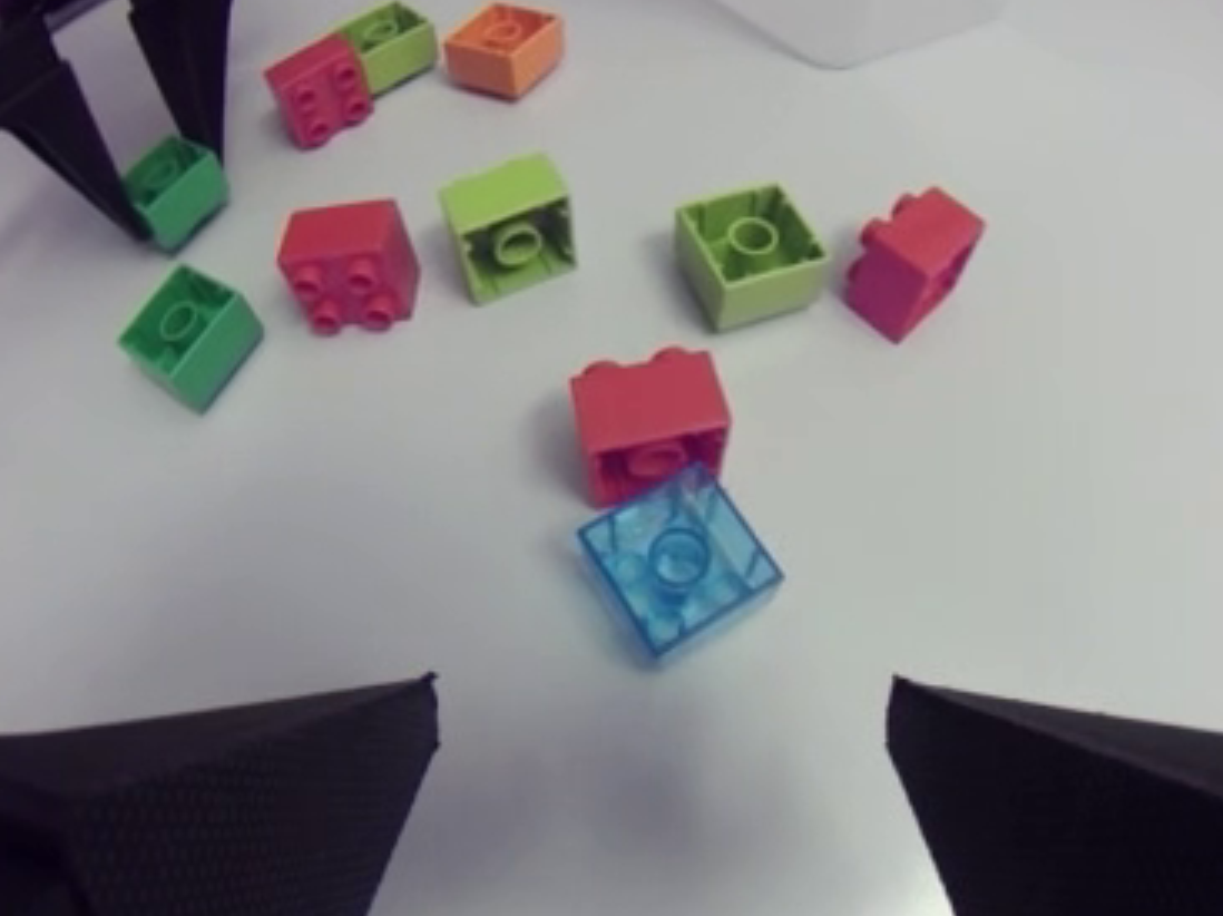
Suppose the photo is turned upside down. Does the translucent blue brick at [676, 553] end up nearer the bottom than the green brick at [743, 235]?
no
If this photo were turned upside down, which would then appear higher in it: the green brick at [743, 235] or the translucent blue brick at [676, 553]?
the translucent blue brick
